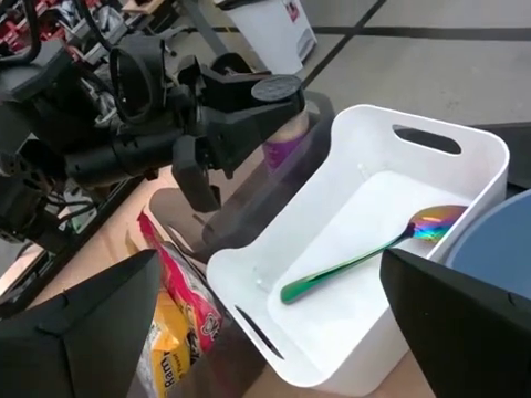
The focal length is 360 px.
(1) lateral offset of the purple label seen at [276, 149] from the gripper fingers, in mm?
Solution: 26 millimeters to the right
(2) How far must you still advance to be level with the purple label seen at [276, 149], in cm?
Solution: Around 22.5 centimeters
